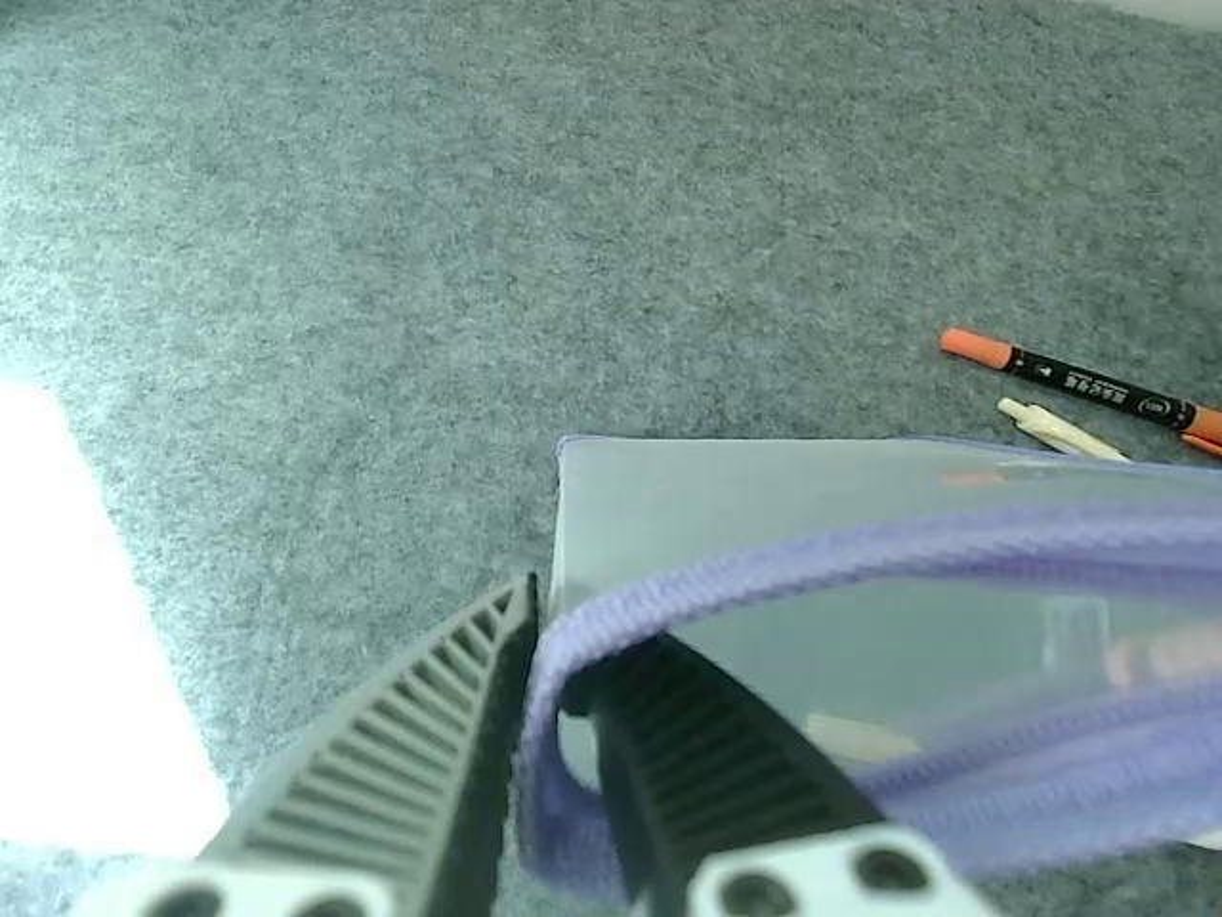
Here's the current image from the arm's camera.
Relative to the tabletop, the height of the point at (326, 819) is 0.188m.
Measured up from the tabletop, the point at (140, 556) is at 0.000m.
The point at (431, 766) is 0.183m above the tabletop.
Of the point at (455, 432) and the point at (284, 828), the point at (455, 432) is lower.
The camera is 0.284m above the tabletop.
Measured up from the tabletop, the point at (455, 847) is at 0.191m.
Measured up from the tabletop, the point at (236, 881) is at 0.198m.
